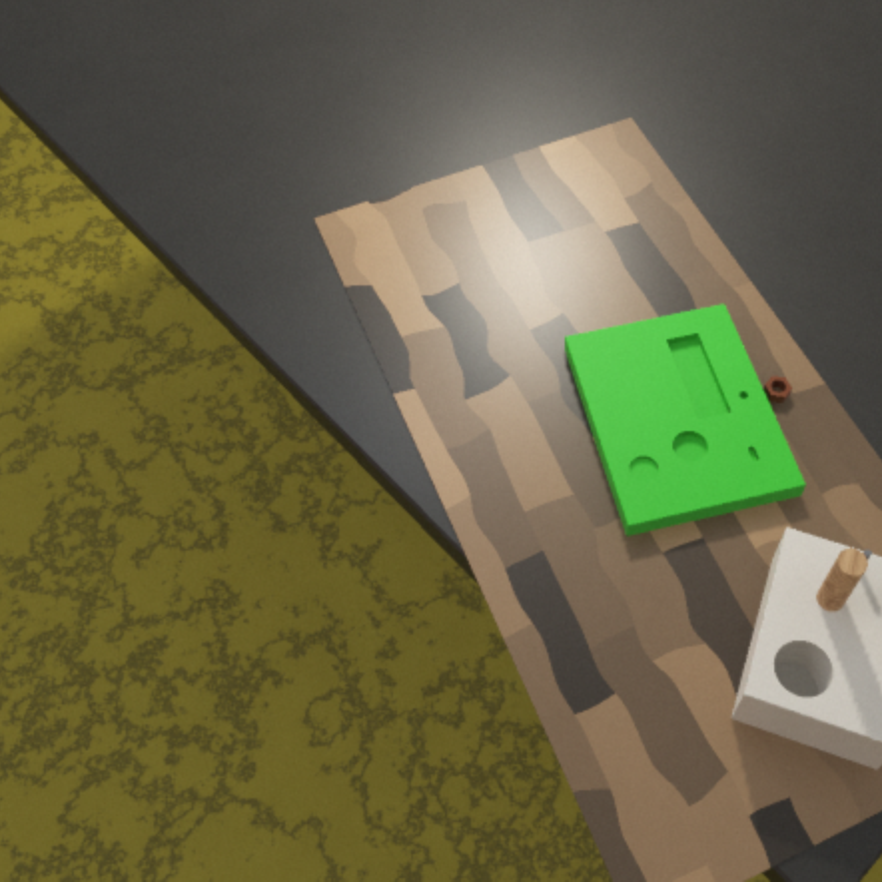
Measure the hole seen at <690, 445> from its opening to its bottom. Approximately 0.6 cm.
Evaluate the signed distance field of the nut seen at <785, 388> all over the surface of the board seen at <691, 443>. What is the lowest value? Approximately 0.5 cm.
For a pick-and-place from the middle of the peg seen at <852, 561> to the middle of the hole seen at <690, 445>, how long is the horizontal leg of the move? Approximately 13.5 cm.
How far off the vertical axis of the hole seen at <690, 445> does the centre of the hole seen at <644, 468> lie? Approximately 3.5 cm.
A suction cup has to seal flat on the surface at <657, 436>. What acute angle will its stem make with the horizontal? Approximately 90 degrees.
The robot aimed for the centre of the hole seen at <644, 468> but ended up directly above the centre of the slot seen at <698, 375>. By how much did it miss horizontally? Approximately 8.4 cm.
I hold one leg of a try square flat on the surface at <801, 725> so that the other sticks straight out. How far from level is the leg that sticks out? Approximately 1 degree.
